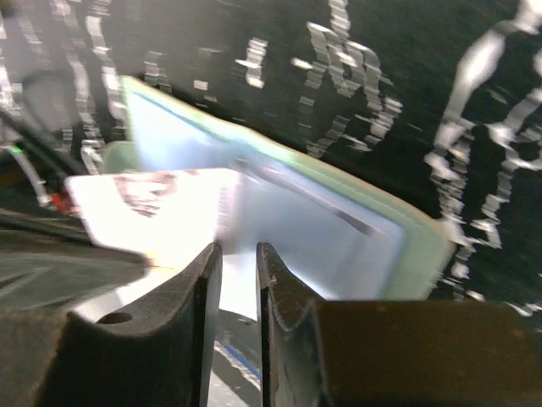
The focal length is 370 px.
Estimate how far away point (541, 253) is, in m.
0.095
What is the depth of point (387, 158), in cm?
11.1
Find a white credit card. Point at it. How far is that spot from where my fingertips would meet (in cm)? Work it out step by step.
Where the fingertips would meet: at (236, 250), depth ≈ 14.9 cm
White credit card: at (156, 215), depth ≈ 14.2 cm
Ahead = object depth − fingertip depth = 14.2 − 14.9 = -0.7 cm
Right of the fingertips ≈ -3.1 cm
Down from the fingertips ≈ -1.4 cm
Straight-line distance = √(ahead² + right² + down²) = √((-0.7)² + (-3.1)² + (-1.4)²) = 3.5 cm
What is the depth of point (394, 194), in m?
0.115
